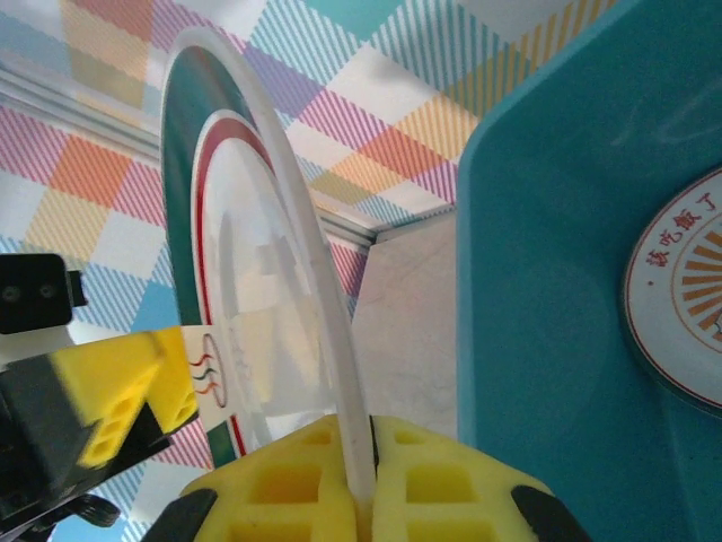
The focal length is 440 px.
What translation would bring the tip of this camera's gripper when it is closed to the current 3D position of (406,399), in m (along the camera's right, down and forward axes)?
(0.066, 0.132, 0.492)

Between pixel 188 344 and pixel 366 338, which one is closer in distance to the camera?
pixel 188 344

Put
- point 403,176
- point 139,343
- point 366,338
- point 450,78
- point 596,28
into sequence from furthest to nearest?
point 366,338 > point 403,176 > point 450,78 > point 596,28 > point 139,343

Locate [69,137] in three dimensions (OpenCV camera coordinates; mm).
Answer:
(-431, -203, 660)

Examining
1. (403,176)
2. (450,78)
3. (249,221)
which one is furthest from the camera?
(403,176)

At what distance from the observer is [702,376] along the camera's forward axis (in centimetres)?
27.8

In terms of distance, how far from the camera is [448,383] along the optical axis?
0.53 m

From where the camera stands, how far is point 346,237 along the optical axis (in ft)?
2.83

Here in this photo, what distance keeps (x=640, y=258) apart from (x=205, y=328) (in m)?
0.31

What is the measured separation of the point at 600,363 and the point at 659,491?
8.4 centimetres

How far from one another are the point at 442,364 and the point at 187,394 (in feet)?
1.23

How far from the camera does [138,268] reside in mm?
692

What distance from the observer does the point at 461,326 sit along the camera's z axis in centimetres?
26.1

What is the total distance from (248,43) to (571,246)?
1.161 ft

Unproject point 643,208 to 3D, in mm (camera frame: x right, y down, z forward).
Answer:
(225, -50, 344)

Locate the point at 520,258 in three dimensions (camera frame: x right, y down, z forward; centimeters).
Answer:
(11.1, -1.0, 29.7)

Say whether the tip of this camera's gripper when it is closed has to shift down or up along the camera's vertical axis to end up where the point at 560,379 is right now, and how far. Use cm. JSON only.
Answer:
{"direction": "down", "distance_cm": 3.1}

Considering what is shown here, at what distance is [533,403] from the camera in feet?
0.83

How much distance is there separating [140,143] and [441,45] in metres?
0.52

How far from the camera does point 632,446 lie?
283 mm

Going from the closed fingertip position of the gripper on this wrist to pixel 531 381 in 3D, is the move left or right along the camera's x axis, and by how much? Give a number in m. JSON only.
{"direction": "right", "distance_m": 0.102}

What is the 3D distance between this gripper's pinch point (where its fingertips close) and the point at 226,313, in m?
0.11

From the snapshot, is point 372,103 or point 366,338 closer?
point 372,103

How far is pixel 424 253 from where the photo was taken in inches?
26.22

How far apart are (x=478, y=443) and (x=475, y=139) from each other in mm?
205

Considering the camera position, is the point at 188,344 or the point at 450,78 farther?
the point at 450,78

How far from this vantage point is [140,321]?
0.69m
